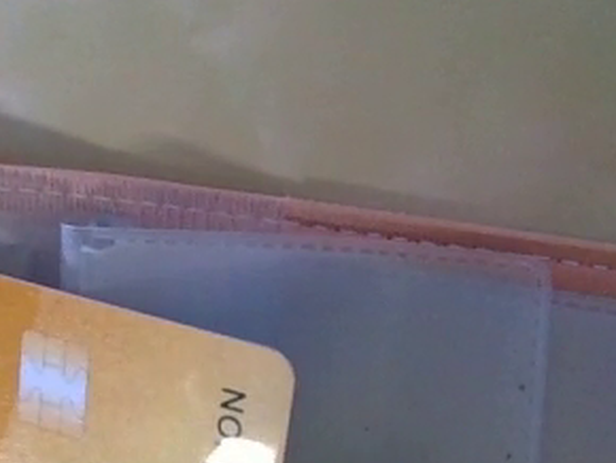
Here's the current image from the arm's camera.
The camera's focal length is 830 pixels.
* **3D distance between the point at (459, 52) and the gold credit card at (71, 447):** 6.4 centimetres
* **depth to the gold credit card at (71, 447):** 9.9 centimetres
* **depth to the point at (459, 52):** 8.8 centimetres
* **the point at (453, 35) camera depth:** 8.8 centimetres
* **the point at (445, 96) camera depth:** 8.9 centimetres
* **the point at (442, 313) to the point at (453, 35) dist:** 3.0 centimetres
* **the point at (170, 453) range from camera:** 9.5 centimetres
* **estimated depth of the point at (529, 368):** 9.0 centimetres
